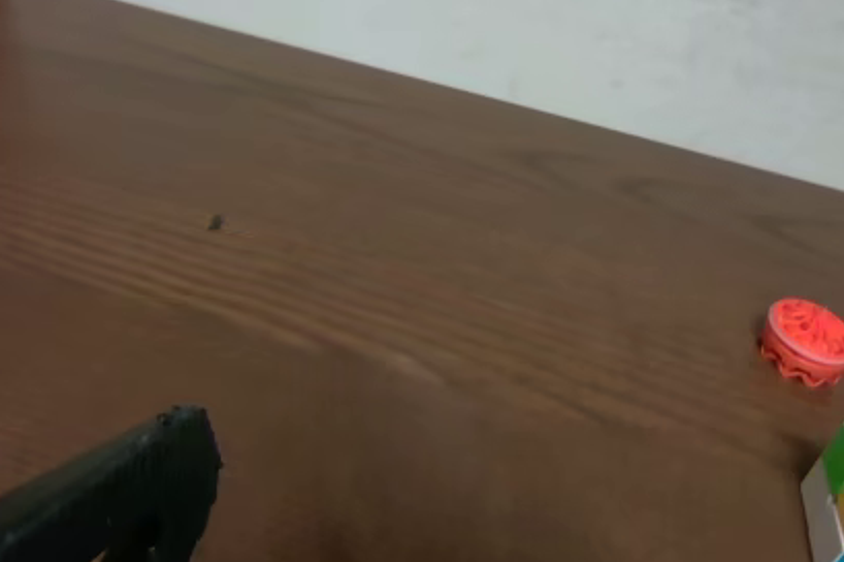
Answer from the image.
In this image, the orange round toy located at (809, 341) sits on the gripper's right.
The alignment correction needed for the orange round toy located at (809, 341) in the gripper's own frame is 16 centimeters to the right and 16 centimeters down.
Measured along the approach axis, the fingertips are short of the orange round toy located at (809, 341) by 23 centimeters.
